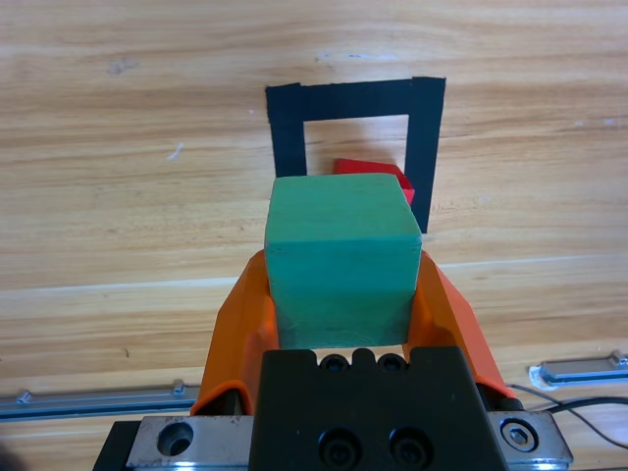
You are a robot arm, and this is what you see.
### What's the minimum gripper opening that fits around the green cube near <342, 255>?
4.1 cm

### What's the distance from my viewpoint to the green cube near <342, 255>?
10.3 cm

